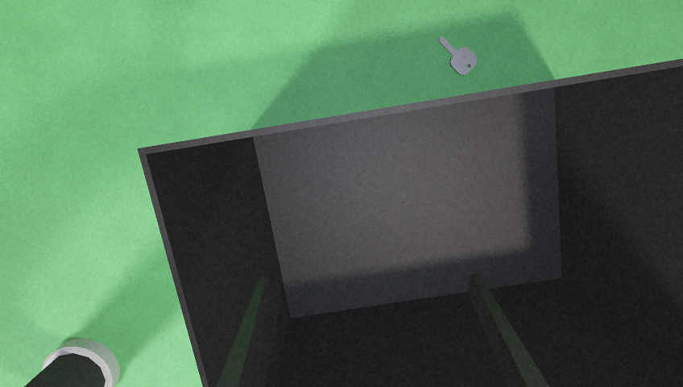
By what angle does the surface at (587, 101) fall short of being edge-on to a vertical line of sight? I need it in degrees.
0
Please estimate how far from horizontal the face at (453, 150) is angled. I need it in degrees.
0
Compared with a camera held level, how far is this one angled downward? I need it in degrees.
78
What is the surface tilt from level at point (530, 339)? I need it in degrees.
90
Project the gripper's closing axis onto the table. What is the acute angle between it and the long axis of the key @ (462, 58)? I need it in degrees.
43
